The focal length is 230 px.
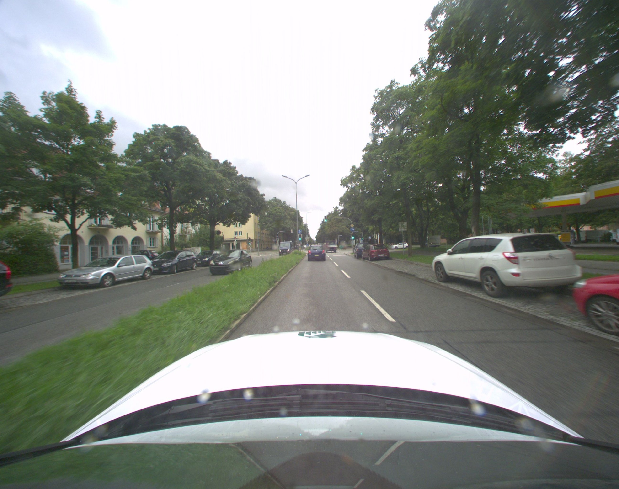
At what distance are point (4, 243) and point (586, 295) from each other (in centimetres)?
2686

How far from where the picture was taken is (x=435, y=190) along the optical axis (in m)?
24.7

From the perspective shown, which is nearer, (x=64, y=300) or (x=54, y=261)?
(x=64, y=300)

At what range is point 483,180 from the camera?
35.8ft

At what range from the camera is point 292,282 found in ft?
30.6

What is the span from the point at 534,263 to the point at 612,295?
6.77 ft

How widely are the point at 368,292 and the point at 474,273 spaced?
320 cm

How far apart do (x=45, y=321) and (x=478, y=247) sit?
11.5 metres

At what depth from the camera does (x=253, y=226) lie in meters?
72.8

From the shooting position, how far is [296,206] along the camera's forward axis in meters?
31.6

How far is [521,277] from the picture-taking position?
222 inches

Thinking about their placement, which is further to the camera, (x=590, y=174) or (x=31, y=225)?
(x=590, y=174)

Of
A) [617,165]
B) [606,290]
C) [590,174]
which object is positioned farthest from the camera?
[590,174]

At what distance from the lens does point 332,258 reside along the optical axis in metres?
24.4

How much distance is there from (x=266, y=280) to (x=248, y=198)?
19381mm

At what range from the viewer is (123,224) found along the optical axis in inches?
1099

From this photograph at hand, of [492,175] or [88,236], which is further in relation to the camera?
[88,236]

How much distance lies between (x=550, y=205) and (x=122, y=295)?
1313 inches

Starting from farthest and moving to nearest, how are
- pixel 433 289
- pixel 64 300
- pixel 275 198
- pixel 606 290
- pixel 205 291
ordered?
pixel 275 198, pixel 64 300, pixel 433 289, pixel 205 291, pixel 606 290

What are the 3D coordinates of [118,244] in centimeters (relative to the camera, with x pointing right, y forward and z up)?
(-2334, 2773, -16)

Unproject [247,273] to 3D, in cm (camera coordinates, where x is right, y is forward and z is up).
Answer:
(-250, 866, -114)

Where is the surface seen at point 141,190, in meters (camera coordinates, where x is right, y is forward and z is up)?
(-10.63, 14.28, 3.22)

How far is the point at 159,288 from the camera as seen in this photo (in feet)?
31.5
